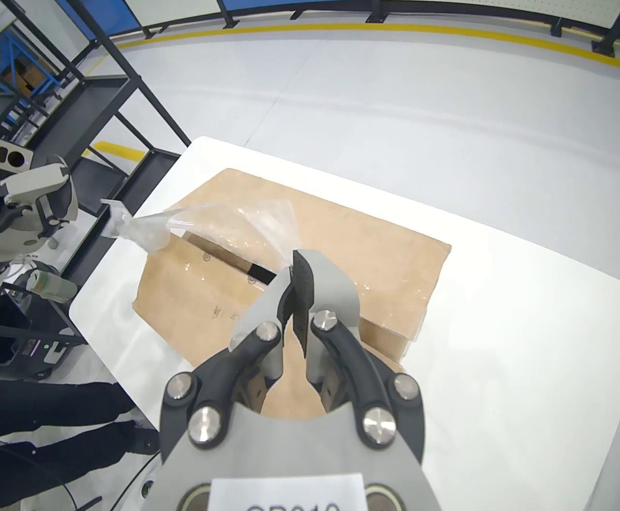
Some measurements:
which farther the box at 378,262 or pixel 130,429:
pixel 130,429
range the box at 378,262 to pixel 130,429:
40.6 in
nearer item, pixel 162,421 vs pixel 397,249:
pixel 162,421
